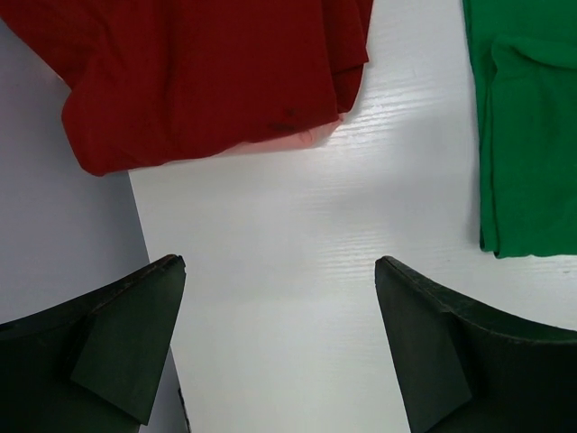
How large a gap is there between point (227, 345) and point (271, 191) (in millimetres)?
168

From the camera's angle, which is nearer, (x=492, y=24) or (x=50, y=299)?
(x=492, y=24)

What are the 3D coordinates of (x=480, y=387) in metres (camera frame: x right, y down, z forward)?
(0.036, 0.031, 0.066)

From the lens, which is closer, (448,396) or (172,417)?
(448,396)

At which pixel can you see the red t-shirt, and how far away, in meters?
(207, 80), 0.235 meters

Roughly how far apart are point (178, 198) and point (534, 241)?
0.293 meters

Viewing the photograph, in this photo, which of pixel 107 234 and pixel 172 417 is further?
pixel 172 417

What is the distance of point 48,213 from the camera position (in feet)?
0.963

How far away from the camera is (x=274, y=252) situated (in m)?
0.317

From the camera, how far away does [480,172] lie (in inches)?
9.76

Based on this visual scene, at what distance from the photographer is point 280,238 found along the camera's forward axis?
1.023ft

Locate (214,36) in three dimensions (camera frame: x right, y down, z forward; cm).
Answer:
(-5.0, -11.9, 22.6)

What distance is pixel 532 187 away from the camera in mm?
237

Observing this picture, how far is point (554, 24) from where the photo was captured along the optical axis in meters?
0.217

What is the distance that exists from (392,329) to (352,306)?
0.619 ft

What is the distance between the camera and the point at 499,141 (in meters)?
0.237

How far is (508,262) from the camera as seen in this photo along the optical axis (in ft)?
0.851

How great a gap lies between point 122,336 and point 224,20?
20.2cm
